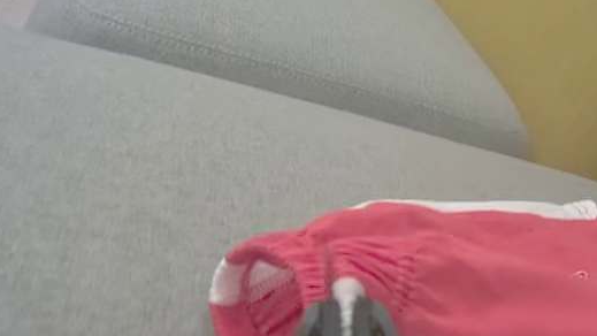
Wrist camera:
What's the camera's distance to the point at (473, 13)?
The estimated depth of the point at (473, 13) from the camera is 38.8in.
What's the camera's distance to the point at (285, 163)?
The estimated depth of the point at (285, 163) from the camera is 13.1in.
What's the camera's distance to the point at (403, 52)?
The estimated depth of the point at (403, 52) from the camera is 26.3in.
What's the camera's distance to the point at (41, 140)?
The estimated depth of the point at (41, 140) from the camera is 11.2in.
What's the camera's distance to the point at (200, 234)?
The estimated depth of the point at (200, 234) from the camera is 10.1in.
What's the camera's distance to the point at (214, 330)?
The estimated depth of the point at (214, 330) from the camera is 8.3in.
